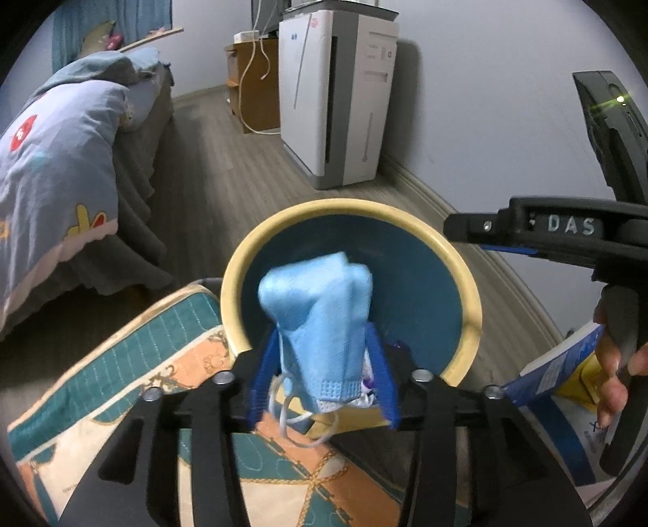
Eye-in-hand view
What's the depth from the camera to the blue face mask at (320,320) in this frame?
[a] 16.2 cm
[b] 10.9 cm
[b]
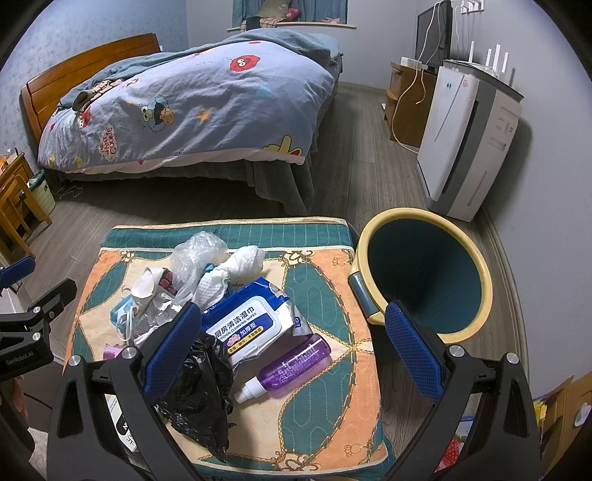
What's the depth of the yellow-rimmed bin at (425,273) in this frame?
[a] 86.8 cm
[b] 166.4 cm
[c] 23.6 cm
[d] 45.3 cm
[d]
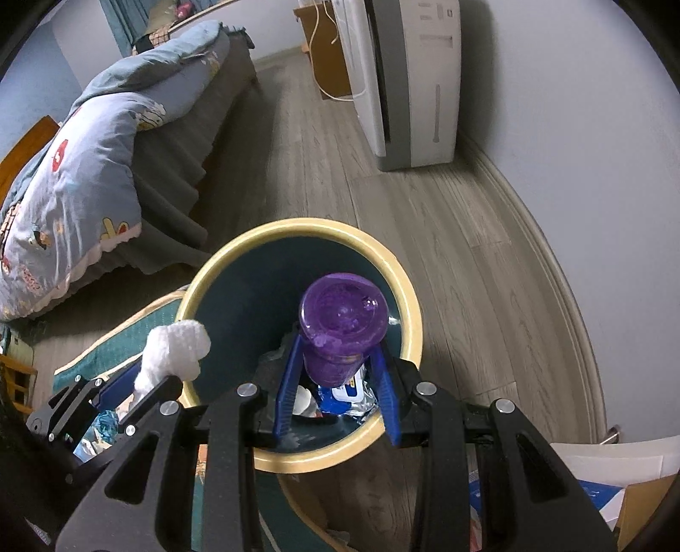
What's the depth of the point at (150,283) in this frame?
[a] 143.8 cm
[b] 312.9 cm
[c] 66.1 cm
[c]
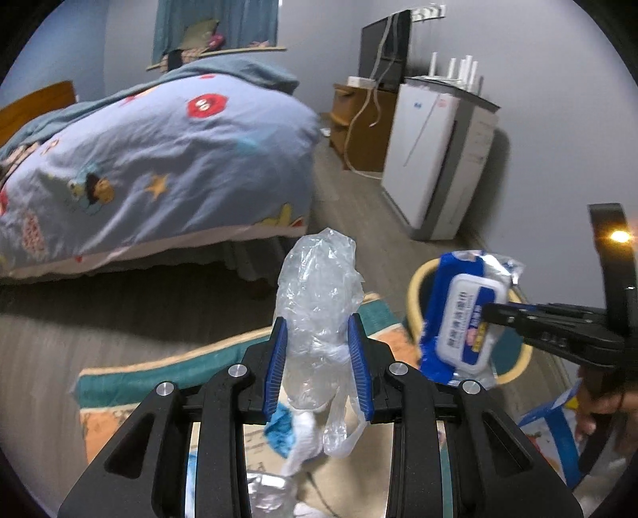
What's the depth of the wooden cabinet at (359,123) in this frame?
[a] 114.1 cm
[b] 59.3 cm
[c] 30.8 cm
[a]
